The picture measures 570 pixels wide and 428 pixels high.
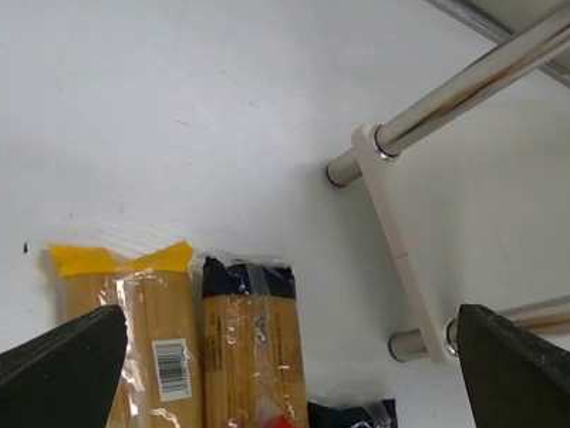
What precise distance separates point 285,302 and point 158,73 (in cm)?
20.3

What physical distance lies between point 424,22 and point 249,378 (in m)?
0.460

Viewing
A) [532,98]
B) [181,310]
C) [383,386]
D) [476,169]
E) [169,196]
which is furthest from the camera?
[532,98]

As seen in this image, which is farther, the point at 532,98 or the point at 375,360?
the point at 532,98

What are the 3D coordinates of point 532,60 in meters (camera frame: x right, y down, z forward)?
(0.140, -0.087, 0.315)

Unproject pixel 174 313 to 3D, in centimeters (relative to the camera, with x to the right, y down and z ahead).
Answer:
(-7.2, 6.5, 36.2)

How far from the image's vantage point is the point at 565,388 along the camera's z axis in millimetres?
85

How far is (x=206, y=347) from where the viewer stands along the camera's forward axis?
1.194ft

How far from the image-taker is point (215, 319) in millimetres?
367

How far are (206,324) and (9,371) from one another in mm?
276

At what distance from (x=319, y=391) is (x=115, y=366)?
0.964ft

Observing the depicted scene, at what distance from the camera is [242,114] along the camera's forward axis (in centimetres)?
46.7

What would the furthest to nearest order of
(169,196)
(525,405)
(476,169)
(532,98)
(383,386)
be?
(532,98) → (476,169) → (383,386) → (169,196) → (525,405)

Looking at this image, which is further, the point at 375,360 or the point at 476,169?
the point at 476,169

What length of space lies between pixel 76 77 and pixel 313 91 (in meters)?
0.205

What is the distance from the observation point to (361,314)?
1.494 ft

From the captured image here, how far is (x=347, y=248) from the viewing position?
0.471m

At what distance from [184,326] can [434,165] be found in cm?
23.7

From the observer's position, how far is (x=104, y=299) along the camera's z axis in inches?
13.33

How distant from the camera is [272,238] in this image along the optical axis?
17.31 inches

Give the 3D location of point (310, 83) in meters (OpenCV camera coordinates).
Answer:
(0.024, -0.118, 0.516)

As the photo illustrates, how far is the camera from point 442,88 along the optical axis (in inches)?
14.53

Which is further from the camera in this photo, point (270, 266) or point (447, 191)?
point (447, 191)
